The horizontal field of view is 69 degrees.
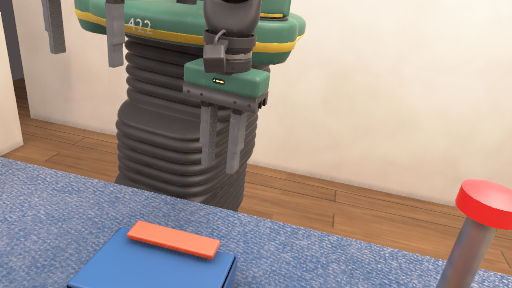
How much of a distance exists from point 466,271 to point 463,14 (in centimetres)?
178.6

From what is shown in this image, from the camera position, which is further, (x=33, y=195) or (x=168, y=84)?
(x=168, y=84)

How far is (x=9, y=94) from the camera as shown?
6.707 ft

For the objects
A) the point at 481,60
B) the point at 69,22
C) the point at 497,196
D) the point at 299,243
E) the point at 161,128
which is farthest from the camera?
the point at 69,22

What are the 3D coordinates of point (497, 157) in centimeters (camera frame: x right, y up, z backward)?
(126.4, -7.1, -194.4)

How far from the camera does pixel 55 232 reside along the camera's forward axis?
1.738ft

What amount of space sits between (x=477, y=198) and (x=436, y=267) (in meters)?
0.341

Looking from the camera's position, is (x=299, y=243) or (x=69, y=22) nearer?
(x=299, y=243)

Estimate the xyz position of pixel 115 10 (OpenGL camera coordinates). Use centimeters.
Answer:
(-20.9, 19.9, -55.3)

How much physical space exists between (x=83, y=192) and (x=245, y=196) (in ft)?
4.517

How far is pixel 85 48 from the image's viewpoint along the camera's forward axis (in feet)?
7.371

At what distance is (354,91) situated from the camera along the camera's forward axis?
6.492 feet

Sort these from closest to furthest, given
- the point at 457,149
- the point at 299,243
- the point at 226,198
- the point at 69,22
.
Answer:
1. the point at 299,243
2. the point at 226,198
3. the point at 457,149
4. the point at 69,22

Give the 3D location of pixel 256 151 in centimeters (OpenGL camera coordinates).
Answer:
(0.3, -4.6, -225.6)

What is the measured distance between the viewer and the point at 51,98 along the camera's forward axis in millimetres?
2450

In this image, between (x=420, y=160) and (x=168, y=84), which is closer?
(x=168, y=84)

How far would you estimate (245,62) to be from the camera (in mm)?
481

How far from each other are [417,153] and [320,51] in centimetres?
77.1

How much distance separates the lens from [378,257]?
55.7 centimetres

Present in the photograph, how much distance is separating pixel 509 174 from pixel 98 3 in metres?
2.095

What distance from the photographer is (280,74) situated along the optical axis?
6.675 ft

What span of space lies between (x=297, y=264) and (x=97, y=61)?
6.977 feet

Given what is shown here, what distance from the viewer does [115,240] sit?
451 mm
